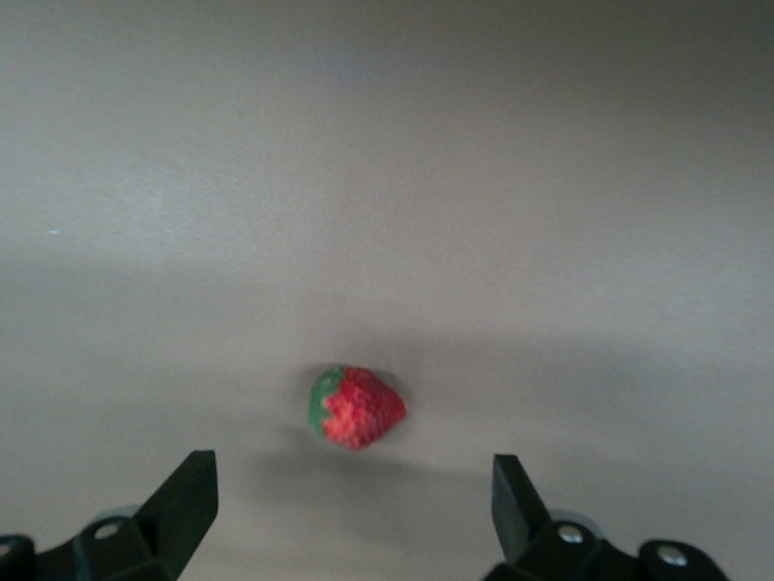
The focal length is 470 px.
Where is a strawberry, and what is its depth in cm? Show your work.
Position in the image: (353, 408)
Edge pixels: (320, 376), (380, 436)
Span in the image = sqrt((380 - 320)**2 + (436 - 376)**2) = 85 px
Physical span ~ 3.4 cm
Depth = focal length * physical span / span in the image = 470 * 3.4 / 85 = 18.8 cm
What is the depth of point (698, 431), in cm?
20.3
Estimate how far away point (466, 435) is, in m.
0.203
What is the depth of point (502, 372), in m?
0.203
